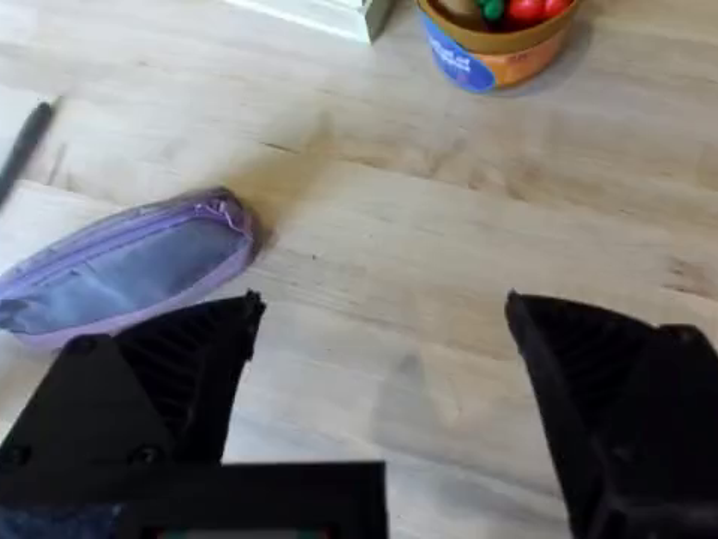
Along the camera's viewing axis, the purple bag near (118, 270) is 441 mm out.
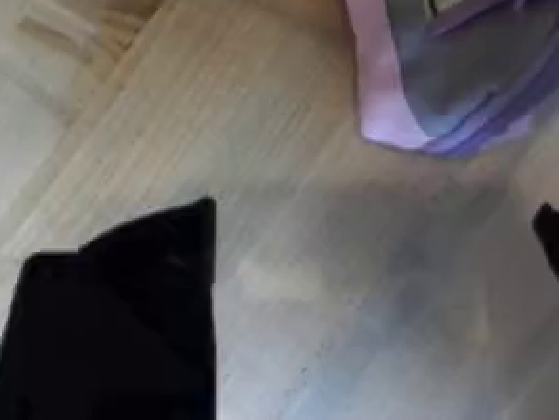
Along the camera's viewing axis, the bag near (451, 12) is 232 mm out.
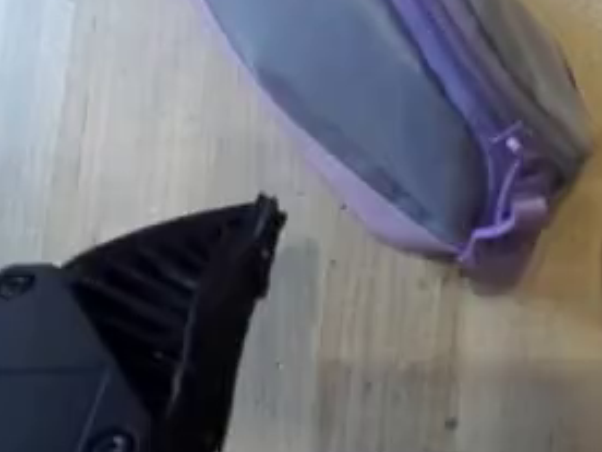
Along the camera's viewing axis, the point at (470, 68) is 178 mm out.
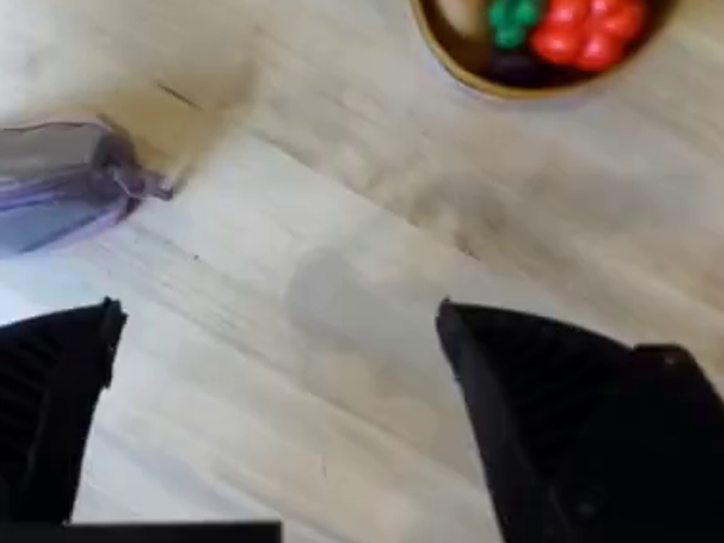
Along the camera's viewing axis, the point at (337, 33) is 472 mm out.
